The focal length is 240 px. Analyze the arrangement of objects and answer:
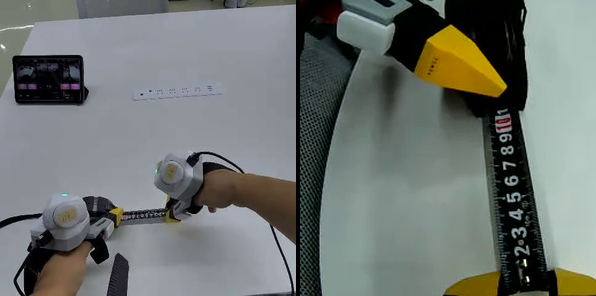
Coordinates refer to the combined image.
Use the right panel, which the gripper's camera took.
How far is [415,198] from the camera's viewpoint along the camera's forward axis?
0.542 feet

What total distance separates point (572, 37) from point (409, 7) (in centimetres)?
14.7

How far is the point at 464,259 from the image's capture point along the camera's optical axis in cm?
13.5

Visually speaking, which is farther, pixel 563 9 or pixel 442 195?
pixel 563 9

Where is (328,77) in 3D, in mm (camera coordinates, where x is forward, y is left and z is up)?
(260, 151, 81)

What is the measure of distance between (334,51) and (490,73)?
0.246 m

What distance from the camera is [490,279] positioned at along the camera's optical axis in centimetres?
9.0

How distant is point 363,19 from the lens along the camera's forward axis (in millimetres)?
110

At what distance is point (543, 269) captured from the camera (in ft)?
0.322

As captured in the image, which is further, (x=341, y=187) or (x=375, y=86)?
(x=375, y=86)

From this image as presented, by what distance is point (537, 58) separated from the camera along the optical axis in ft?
0.598

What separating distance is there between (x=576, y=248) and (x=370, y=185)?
0.501 feet

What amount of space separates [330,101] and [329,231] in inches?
5.70

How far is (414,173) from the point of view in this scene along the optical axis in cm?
17.4

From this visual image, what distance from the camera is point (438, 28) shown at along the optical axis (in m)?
0.119

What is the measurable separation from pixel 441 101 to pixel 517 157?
8.9 cm

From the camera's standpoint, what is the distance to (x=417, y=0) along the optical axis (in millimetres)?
124

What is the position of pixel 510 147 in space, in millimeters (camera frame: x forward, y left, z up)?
(138, -36, 0)

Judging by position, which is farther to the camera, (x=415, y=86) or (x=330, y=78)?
(x=330, y=78)

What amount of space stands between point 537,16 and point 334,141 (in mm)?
235

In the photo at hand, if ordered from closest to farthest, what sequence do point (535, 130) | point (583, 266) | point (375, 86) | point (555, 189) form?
point (583, 266) < point (555, 189) < point (535, 130) < point (375, 86)

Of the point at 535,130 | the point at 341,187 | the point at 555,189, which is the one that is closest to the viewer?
the point at 555,189

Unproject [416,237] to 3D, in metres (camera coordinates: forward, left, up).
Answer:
(0.153, 0.024, -0.057)
